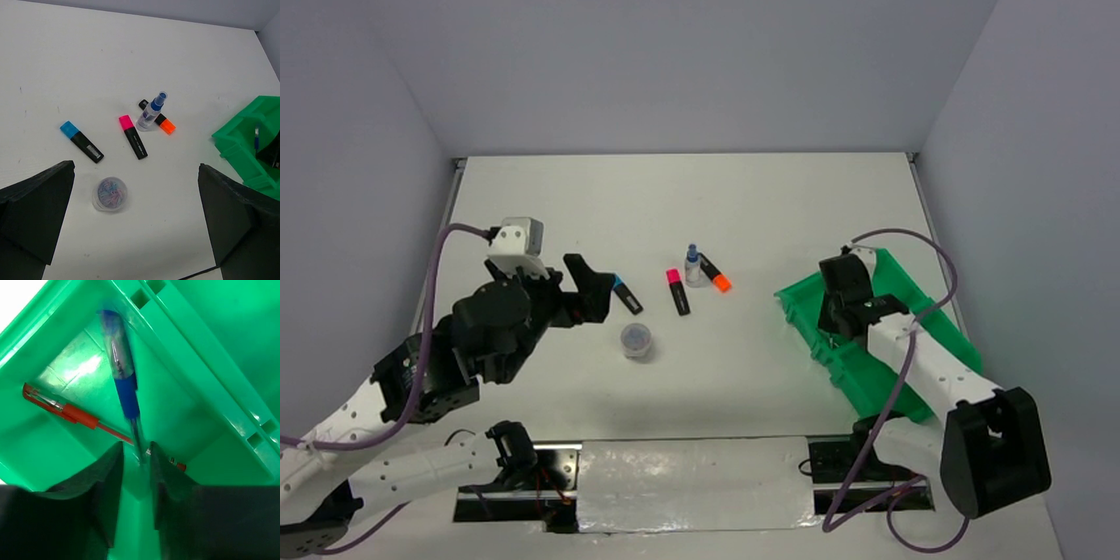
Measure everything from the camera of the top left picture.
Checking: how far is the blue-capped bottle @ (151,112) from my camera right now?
about 46.3 cm
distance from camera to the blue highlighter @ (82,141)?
about 46.5 cm
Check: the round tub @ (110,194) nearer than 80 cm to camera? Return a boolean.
true
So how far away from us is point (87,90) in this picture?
about 53.4 cm
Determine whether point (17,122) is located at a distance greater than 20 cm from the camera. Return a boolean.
true
